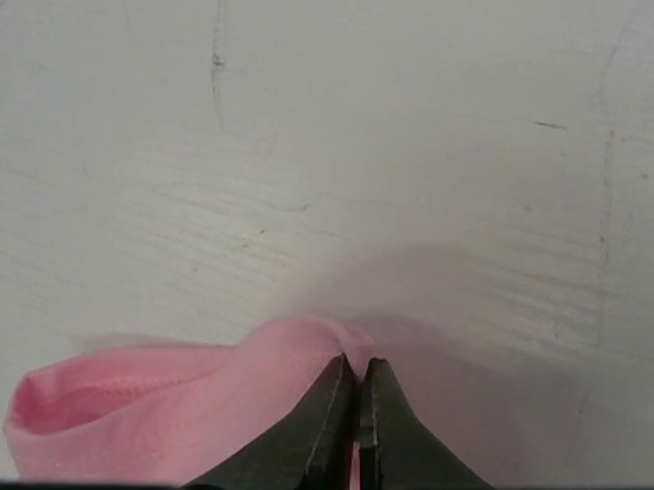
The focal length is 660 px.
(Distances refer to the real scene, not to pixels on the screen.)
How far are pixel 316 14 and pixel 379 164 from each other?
0.163 ft

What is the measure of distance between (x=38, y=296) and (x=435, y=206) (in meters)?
0.142

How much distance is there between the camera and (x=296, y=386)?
0.182 metres

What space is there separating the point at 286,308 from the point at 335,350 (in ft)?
0.067

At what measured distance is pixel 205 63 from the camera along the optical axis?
0.213 meters

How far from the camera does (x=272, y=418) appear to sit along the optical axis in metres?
0.183

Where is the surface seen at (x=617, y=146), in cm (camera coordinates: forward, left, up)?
(15.7, -7.1, 2.4)

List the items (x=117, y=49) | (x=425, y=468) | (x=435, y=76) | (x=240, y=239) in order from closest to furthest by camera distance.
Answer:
(x=425, y=468)
(x=435, y=76)
(x=240, y=239)
(x=117, y=49)

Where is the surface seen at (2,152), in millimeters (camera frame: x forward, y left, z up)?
(247, 114, 32)

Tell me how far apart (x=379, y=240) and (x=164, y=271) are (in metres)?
0.072

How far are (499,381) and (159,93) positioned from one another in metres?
0.139

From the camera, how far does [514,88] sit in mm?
170

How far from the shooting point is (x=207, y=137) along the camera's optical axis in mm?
210

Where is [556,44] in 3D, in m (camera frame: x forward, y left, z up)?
(0.167, -0.058, 0.050)

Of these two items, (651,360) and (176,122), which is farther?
(176,122)

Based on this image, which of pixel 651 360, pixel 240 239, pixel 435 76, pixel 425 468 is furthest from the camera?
pixel 240 239

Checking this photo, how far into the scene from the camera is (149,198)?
21.7cm

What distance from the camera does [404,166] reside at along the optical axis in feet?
0.593

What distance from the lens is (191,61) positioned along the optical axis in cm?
21.6

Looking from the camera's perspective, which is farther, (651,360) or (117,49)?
(117,49)

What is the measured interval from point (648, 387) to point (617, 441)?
0.049 feet

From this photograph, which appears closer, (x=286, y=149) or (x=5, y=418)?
(x=286, y=149)

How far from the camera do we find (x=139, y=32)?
226 millimetres
